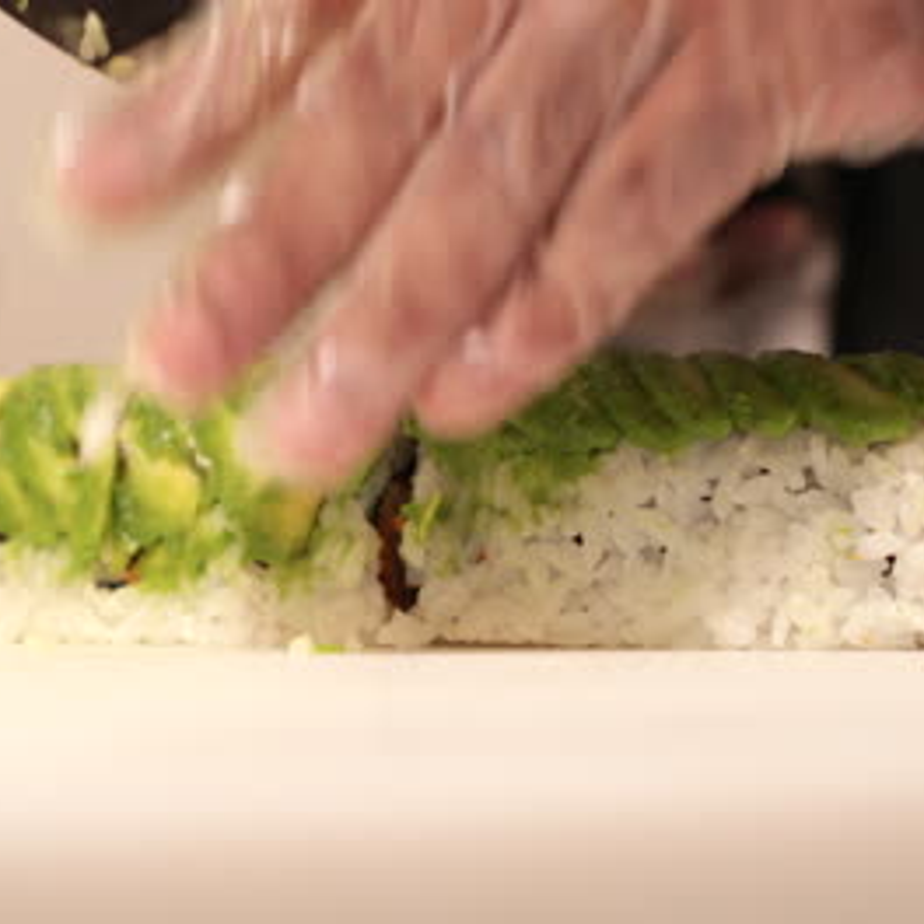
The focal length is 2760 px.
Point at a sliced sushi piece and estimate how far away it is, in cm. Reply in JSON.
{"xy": [40, 530], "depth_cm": 41.9}
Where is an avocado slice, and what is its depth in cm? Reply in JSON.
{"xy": [50, 467], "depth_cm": 41.7}
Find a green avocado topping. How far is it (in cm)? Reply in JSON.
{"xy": [271, 523], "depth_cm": 39.9}
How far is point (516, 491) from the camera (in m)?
0.40
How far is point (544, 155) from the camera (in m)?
0.35
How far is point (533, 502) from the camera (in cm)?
40.0
